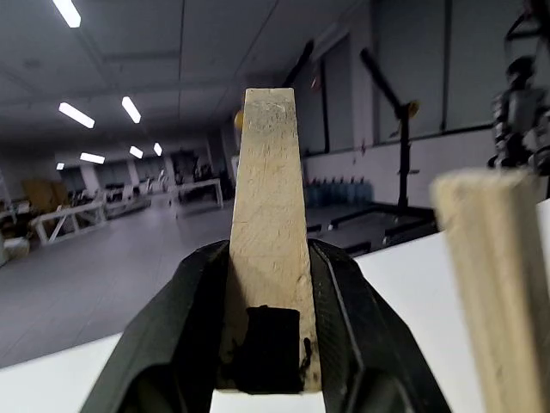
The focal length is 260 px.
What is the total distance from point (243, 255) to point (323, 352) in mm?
38

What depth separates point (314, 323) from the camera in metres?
0.076

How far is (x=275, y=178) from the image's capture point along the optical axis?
0.369 ft

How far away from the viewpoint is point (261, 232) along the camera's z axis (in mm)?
94

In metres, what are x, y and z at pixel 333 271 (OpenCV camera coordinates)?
(0.015, 0.012, 0.069)

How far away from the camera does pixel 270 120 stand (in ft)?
0.443

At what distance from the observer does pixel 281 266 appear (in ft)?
0.283

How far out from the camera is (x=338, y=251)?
81mm

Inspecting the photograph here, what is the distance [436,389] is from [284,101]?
0.456 feet

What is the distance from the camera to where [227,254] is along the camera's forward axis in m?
0.086

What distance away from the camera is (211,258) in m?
0.074

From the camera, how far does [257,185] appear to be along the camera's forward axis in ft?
0.358

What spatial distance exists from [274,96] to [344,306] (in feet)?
0.412

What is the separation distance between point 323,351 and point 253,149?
9.1 centimetres

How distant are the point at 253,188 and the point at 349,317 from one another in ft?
0.219

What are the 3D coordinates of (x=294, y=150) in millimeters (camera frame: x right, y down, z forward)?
(9, -36, 125)

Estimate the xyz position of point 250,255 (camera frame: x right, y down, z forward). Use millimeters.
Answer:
(-8, 10, 88)
